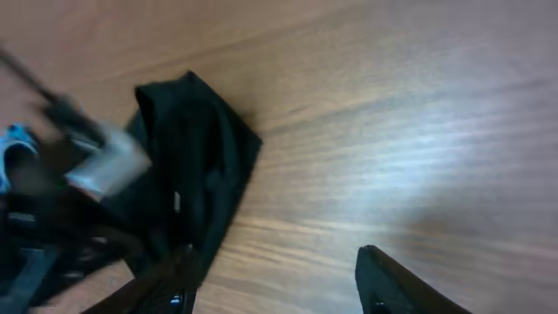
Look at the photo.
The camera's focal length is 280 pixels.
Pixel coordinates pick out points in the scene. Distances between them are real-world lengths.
### How far does the spot at (383,99) sit from the spot at (264,150)? Answer in a sentence.
The actual distance between the spot at (264,150) and the spot at (383,99) is close to 13.5 cm.

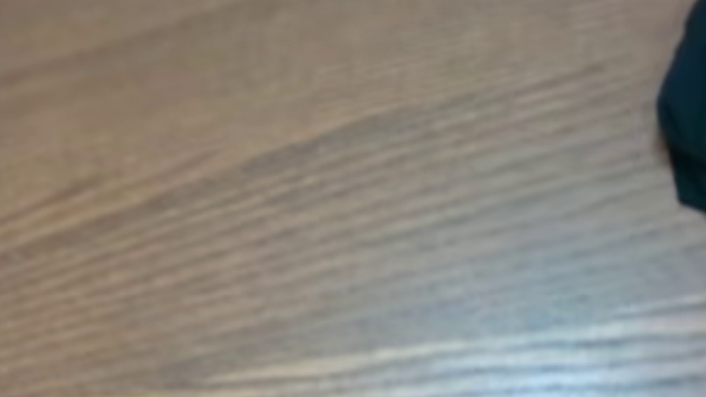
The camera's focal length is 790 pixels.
### How far does the spot at (200,88) sit from the spot at (264,368)? Answer in a sentence.
The actual distance between the spot at (264,368) and the spot at (200,88) is close to 16.4 cm.

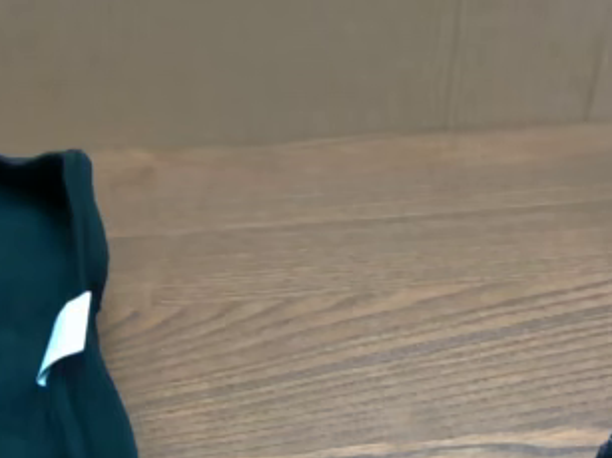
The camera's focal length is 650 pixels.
### How far does the spot at (447,269) sit from the spot at (218,174)? Answer in a sentence.
The actual distance between the spot at (218,174) and the spot at (447,269) is close to 22.6 cm.

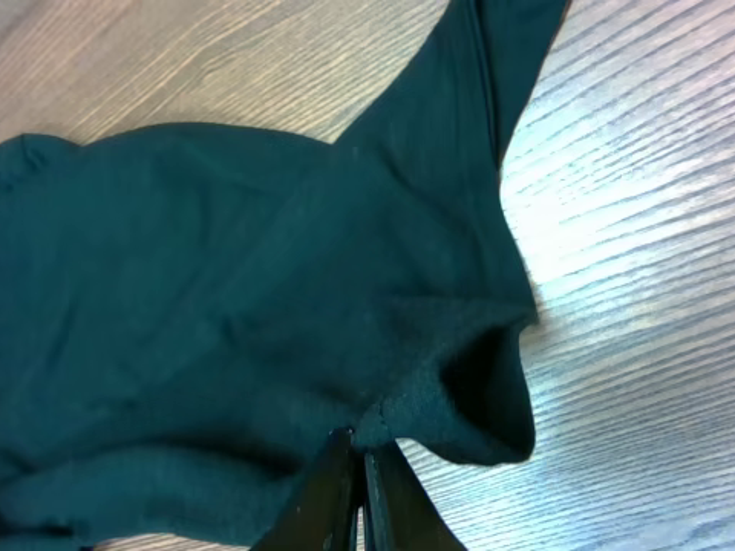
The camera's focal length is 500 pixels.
### How far does the spot at (323,170) sit from the spot at (645,387)? Answer in a sentence.
The actual distance between the spot at (645,387) and the spot at (323,170) is close to 22.0 cm.

